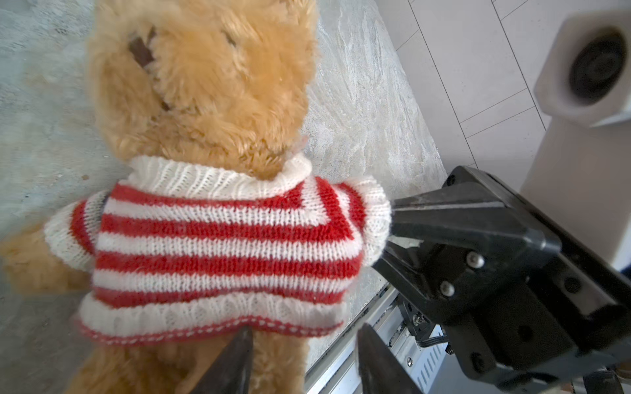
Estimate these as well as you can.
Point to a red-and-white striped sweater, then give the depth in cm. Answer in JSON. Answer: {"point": [225, 245], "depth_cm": 9}
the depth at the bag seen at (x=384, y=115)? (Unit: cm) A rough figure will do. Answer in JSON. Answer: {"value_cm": null}
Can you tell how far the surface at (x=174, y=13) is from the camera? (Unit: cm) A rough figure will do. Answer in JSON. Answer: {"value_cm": 8}
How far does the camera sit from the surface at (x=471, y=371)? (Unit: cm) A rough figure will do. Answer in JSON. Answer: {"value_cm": 11}
